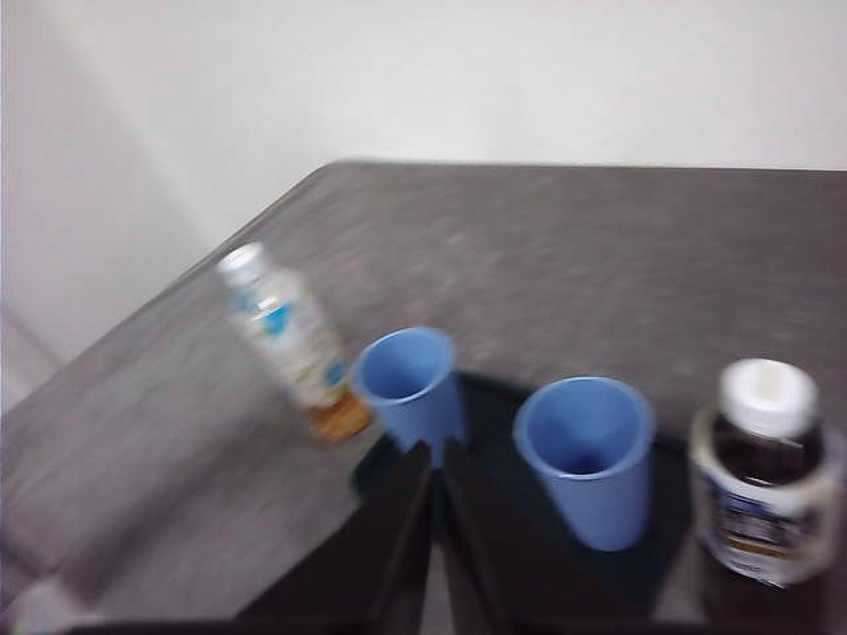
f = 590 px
With the gripper at the image centre, which of its sides is less likely to bump the blue cup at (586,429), left or right?
Answer: left
If this image were projected onto a thin translucent screen, which side of the blue cup would the bottle at (278,314) seem to be on, right or left, to someone standing behind the screen?
Answer: right
To widen the gap between the white cap at (769,397) and the bottle at (278,314) by moving only the bottle at (278,314), should it be shoved right or left in the image?
Answer: left
Would the horizontal pixel coordinate of the centre be larger than that of the white cap at (769,397)?
Answer: no
If a ripple spread out evenly in all directions from the camera, which object would it pass first, the bottle at (278,314) or the white cap at (769,397)?
Answer: the white cap
